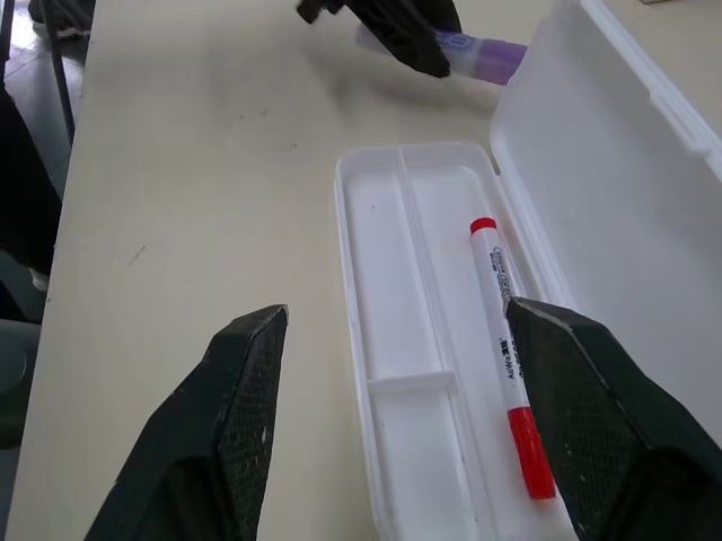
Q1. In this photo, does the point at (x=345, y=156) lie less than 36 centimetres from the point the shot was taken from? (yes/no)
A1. yes

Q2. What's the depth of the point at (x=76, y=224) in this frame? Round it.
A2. about 23 centimetres

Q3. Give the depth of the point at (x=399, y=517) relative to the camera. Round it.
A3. about 16 centimetres

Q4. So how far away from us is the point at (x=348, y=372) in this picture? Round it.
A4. about 19 centimetres

